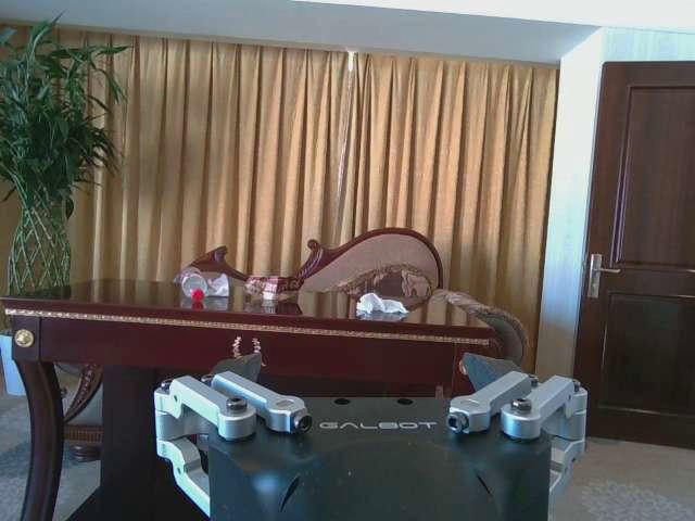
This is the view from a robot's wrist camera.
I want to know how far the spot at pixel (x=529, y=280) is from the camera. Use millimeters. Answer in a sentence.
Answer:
The spot at pixel (x=529, y=280) has a depth from the camera of 3203 millimeters.
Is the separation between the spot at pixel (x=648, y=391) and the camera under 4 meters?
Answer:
yes
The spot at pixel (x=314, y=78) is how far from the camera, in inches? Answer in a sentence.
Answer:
The estimated depth of the spot at pixel (x=314, y=78) from the camera is 120.9 inches.
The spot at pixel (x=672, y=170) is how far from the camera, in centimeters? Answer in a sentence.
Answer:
The spot at pixel (x=672, y=170) is at a depth of 219.5 centimeters.
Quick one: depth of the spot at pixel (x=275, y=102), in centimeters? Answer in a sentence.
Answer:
Relative to the camera, the spot at pixel (x=275, y=102) sits at a depth of 307.4 centimeters.
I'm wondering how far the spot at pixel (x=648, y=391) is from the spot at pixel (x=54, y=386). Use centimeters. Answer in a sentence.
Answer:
From the spot at pixel (x=54, y=386) to the spot at pixel (x=648, y=391) it is 263.5 centimeters.
